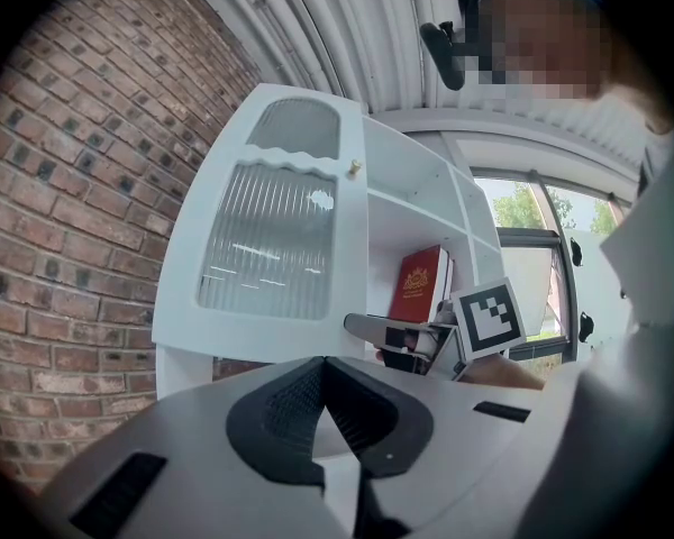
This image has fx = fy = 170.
[request] What's the camera's distance to the surface at (302, 308) (centimeters)? Just the number.
[reply] 21.7
[request] What's the camera's distance to the surface at (352, 265) (centimeters)? Just the number.
[reply] 23.8
[request] What's the camera's distance to the surface at (310, 281) (centimeters)? Just the number.
[reply] 22.8
[request] What's the camera's distance to the surface at (318, 166) (centimeters)? Just the number.
[reply] 26.8
